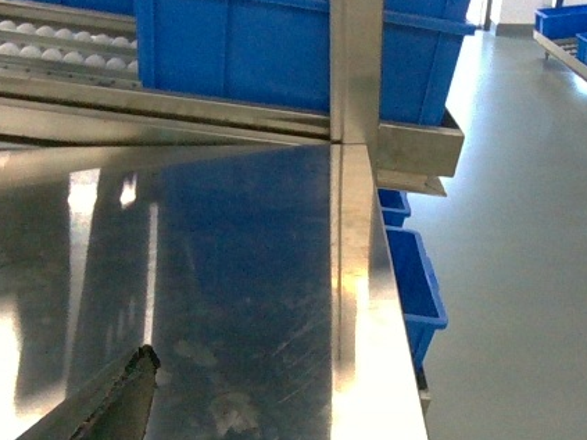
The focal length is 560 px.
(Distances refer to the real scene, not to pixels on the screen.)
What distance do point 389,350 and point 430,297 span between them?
745mm

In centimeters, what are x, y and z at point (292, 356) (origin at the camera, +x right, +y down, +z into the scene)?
(-0.1, 9.9, 40.1)

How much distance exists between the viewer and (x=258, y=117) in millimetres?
799

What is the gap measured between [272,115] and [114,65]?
0.358 meters

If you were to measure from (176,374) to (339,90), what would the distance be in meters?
0.452

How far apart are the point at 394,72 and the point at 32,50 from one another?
0.636 meters

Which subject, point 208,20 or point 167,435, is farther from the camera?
point 208,20

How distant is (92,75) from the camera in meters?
0.933

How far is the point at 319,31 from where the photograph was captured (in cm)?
77.2

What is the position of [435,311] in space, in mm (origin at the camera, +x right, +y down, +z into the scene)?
(284, 184, 1095)

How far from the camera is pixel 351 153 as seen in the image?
29.03 inches

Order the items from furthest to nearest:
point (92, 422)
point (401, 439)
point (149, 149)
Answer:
point (149, 149)
point (401, 439)
point (92, 422)

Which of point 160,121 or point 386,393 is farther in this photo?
point 160,121

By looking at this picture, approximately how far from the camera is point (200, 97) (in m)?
0.807

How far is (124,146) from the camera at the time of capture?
0.797 meters

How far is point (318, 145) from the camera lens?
0.765 meters

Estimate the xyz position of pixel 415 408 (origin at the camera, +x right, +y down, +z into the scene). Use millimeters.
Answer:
(79, 123, 352)

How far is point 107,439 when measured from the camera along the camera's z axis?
86mm

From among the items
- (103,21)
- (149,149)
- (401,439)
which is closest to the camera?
(401,439)

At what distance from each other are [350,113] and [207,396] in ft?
1.527

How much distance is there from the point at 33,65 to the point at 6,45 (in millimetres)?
100

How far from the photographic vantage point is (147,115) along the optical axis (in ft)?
2.656
